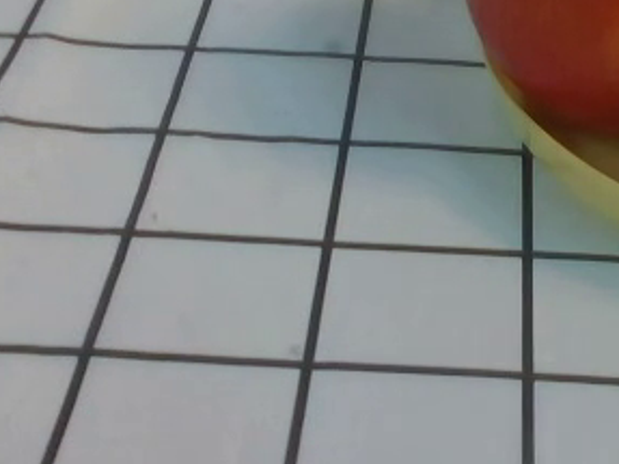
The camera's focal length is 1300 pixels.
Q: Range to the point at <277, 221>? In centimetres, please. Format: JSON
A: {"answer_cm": 33}
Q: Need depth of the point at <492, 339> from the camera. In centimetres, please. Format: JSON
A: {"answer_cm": 29}
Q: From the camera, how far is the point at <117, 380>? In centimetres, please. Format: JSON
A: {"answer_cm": 29}
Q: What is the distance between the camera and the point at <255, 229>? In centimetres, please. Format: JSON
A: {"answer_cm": 33}
